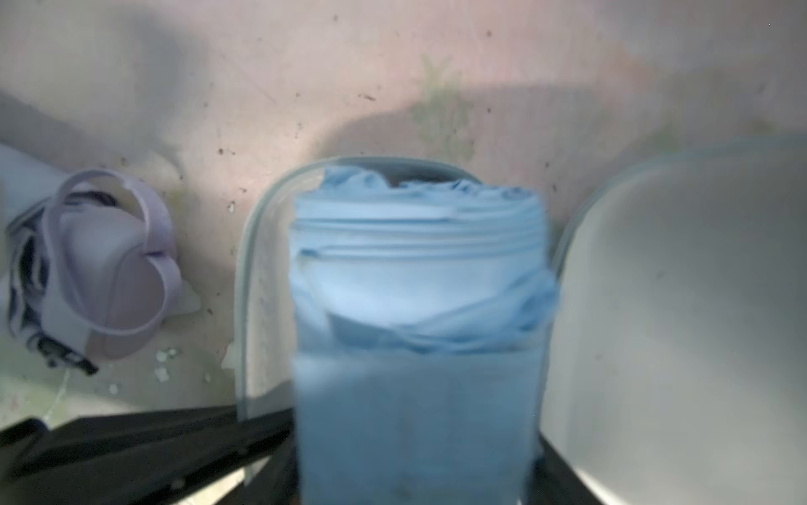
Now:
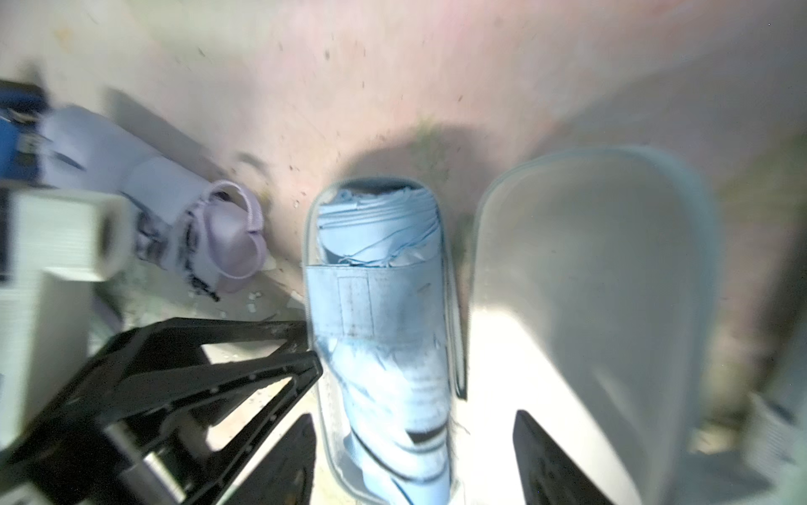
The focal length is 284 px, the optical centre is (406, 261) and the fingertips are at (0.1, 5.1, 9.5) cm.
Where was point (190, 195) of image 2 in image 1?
[32, 199]
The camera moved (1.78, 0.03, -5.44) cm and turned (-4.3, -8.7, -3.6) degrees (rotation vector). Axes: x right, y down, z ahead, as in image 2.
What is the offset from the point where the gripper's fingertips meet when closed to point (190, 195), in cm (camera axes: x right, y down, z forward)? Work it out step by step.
In image 1: (32, 199)
Lens distortion: small
With the camera's turn undone = (32, 199) rotated by (4.3, 8.7, 3.6) degrees = (130, 169)
Shift in x = 130 − 190 = -60 px
Pixels from centre = 130 − 406 = -276 px
Depth = (focal length × move right − pixels from centre × move ahead) / shift = (284 × 1.78 − (-276) × (-5.44)) / (-60) = (505.52 − 1501.44) / (-60) = -995.92 / (-60) = 16.6 cm
Right of the camera ≈ -12.7 cm
Down from the camera ≈ -3.6 cm
From the fingertips = (right, down, depth) − fingertips = (-12.7, -3.6, 16.6) − (0.1, 5.1, 9.5) = (-12.8, -8.7, 7.1) cm
If I closed now, would that point be between the fingertips? no
